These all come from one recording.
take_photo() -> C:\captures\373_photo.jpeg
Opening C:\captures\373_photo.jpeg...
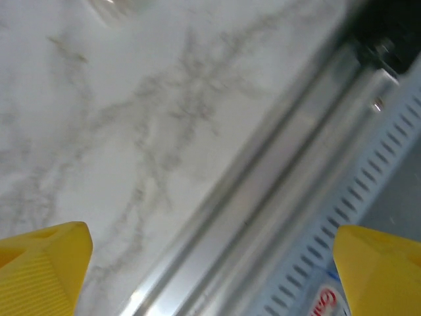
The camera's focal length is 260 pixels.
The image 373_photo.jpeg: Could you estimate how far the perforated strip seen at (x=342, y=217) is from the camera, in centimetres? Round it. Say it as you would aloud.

Twenty-four centimetres.

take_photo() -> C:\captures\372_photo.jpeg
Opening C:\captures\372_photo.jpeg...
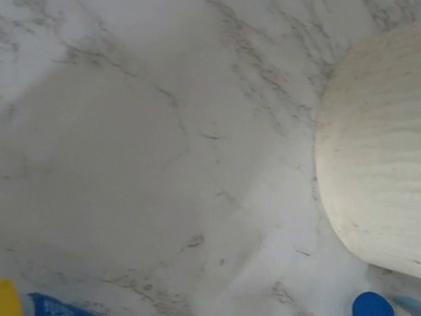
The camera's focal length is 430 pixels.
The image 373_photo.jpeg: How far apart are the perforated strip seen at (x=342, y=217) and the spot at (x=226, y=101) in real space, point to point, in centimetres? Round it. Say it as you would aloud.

Fifteen centimetres.

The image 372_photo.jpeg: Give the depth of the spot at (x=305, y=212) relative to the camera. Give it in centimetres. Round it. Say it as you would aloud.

Thirty-five centimetres.

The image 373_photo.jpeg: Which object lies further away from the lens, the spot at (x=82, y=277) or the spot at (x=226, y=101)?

The spot at (x=226, y=101).

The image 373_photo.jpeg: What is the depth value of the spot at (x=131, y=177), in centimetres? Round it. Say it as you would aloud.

Twenty-one centimetres.

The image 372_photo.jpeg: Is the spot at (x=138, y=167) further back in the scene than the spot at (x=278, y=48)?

No.

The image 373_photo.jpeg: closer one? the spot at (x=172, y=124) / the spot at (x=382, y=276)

The spot at (x=382, y=276).

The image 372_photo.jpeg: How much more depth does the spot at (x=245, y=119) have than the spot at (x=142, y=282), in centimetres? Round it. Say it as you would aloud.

Five centimetres.

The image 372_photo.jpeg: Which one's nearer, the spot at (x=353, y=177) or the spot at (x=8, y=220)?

The spot at (x=8, y=220).

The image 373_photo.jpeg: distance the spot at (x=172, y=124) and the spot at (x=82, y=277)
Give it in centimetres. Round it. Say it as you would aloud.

Fifteen centimetres.

